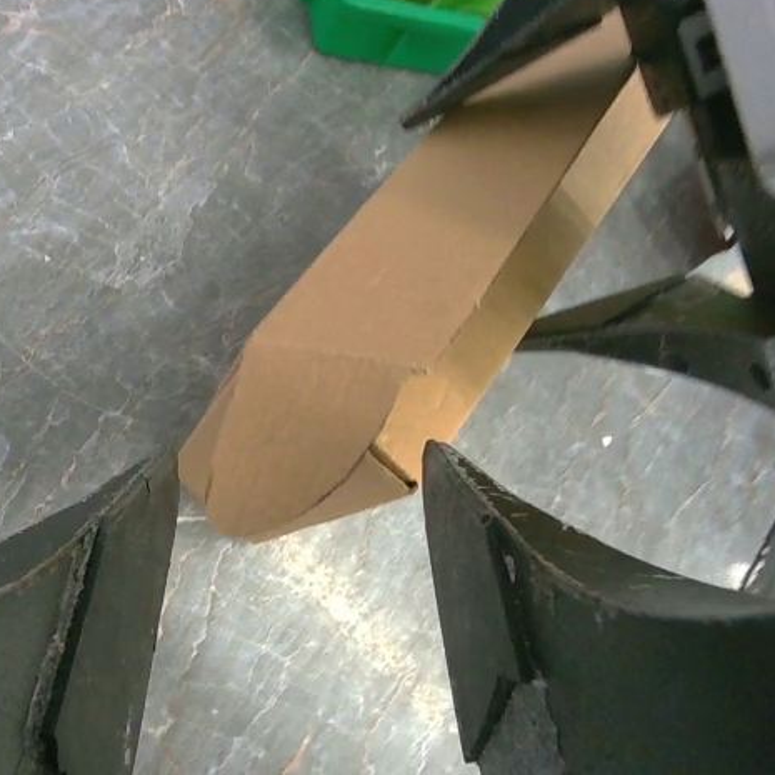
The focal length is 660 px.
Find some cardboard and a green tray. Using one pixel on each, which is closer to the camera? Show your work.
Cardboard: at (374, 359), depth ≈ 16.4 cm
Green tray: at (359, 25), depth ≈ 43.7 cm
Comparison: 16.4 < 43.7
Closer to the camera: cardboard
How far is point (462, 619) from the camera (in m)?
0.112
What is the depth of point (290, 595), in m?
0.354
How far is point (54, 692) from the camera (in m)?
0.075
